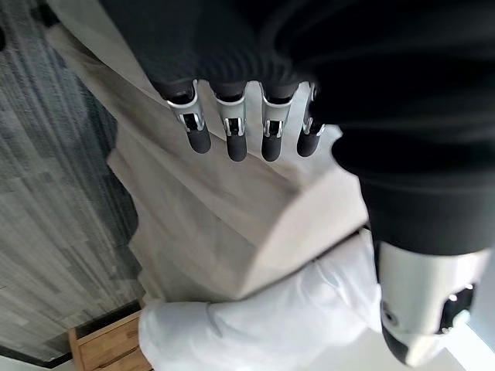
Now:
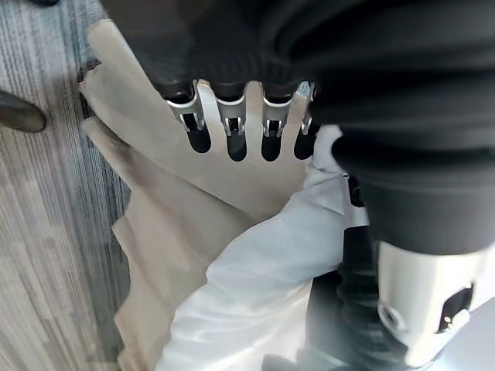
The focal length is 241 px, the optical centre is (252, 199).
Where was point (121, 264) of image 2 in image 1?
[124, 197]
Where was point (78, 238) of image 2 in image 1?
[75, 172]
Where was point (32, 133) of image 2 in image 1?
out of view
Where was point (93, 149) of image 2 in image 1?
[66, 70]
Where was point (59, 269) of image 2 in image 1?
[64, 202]
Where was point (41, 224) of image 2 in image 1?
[32, 158]
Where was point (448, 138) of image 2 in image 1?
on the gripper
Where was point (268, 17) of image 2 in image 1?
on the gripper
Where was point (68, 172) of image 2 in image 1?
[45, 99]
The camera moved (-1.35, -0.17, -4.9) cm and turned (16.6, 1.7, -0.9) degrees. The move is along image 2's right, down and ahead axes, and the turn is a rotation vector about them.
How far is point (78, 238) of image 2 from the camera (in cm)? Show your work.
Match in image 1: (75, 172)
Lens distortion: small
With the camera's turn undone = (75, 172) rotated by (-16.6, -1.7, 0.9) degrees = (62, 240)
Disparity in x = 62 − 78 = -16 px
Pixels from centre = 62 − 252 = -190 px
Depth = (focal length × move right − pixels from centre × move ahead) ÷ disparity = (241 × (-1.35) − (-190) × (-4.9)) ÷ (-16) = (-325.35 − 931) ÷ (-16) = -1256.35 ÷ (-16) = 78.5 cm
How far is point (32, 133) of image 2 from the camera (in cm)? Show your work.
Match in image 1: out of view, so can't triangulate
Depth by eye ≈ 58.8 cm
